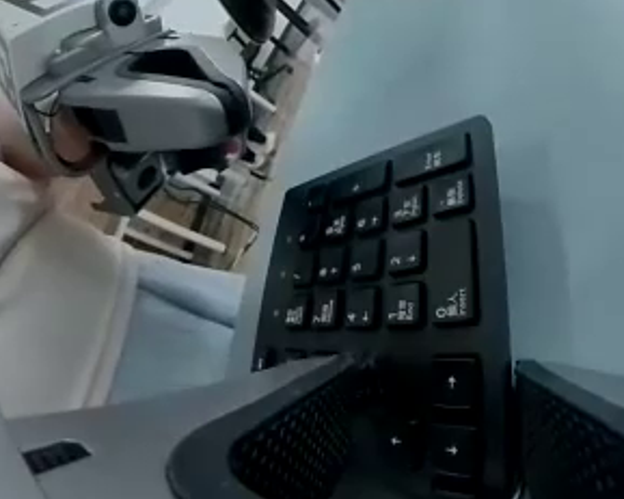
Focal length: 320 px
Question: Work out how far the point at (301, 191) is from the camera's viewpoint. Use centimetres.
Answer: 16.7 cm

Question: Estimate how far from the lens the flat black plastic keyboard @ (391, 238) is. Use centimetres.
Answer: 12.4 cm

Question: distance camera the point at (404, 111)
Use centimetres.
Answer: 20.1 cm

Question: From the camera's point of view, is the point at (331, 1) more than 39 cm away?
Answer: yes

